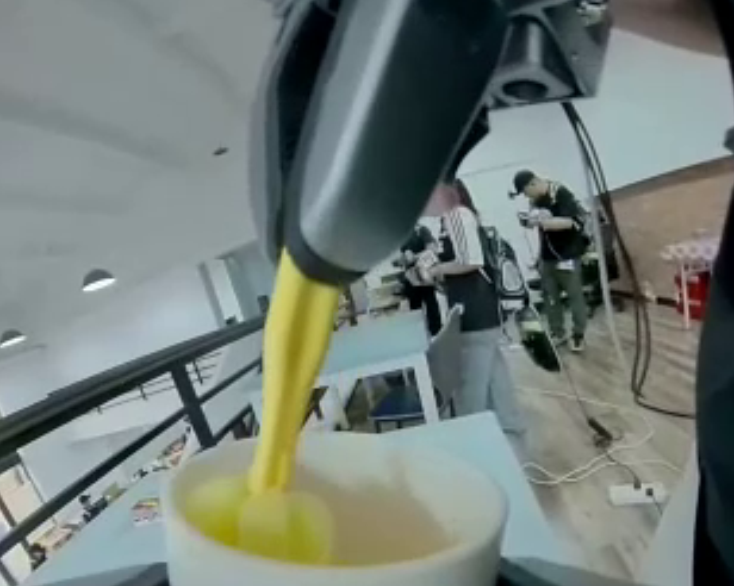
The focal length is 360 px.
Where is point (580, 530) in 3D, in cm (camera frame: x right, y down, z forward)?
(96.0, 95.4, 120.0)

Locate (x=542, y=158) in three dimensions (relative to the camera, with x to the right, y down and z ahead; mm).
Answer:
(2553, -2069, 5178)

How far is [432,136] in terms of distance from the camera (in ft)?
0.242

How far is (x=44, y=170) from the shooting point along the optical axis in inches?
135.07

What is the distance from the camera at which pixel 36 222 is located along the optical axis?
4110mm

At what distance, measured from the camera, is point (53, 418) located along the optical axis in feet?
2.111

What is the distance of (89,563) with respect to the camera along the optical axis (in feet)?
1.173

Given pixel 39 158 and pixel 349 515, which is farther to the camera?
pixel 39 158

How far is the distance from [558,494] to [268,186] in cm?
197.0

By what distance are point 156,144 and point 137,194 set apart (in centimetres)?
131.1

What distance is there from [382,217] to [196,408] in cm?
137.7

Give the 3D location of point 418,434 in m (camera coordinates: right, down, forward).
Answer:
(0.094, 0.245, 0.593)

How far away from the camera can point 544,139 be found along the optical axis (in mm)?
5152

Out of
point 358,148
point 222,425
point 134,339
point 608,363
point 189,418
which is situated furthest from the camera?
point 134,339

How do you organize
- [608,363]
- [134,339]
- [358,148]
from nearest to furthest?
[358,148]
[608,363]
[134,339]

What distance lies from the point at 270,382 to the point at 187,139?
5.664m

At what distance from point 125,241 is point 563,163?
273.42 inches

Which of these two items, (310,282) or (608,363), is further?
(608,363)

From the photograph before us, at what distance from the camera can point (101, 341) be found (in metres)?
5.446

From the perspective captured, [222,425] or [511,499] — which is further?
[222,425]

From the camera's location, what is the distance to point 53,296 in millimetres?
5213

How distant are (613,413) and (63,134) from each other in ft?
18.653

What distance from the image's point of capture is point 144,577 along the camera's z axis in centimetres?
5.1
